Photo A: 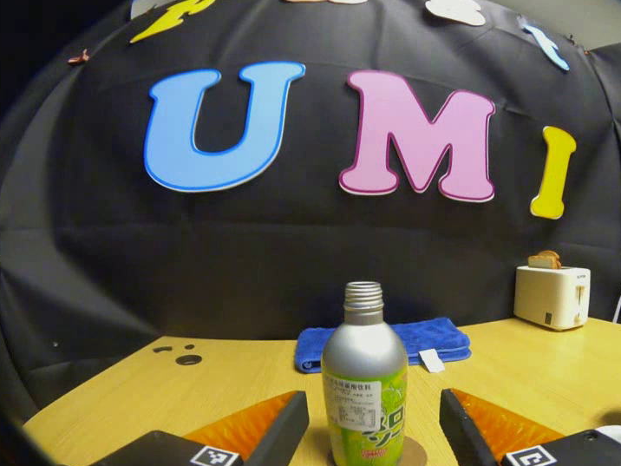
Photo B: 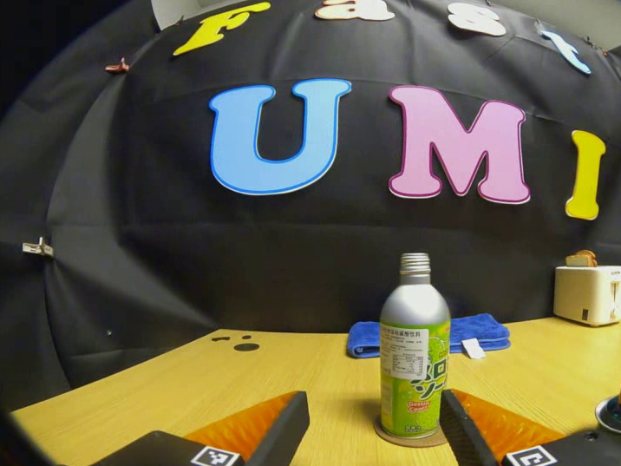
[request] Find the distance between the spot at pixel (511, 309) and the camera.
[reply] 0.430 metres.
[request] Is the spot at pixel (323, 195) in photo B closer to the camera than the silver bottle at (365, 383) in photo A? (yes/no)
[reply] No.
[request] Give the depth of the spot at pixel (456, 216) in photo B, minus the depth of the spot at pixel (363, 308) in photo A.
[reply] 0.302 metres.
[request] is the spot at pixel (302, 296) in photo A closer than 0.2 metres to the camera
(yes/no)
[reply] No.
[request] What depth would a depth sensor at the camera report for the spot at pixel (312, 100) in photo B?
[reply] 0.434 metres.
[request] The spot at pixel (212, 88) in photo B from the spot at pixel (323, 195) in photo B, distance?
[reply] 0.353 metres.
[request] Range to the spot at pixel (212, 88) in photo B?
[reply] 0.469 metres.
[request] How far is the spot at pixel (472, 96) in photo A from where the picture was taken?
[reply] 0.381 metres.
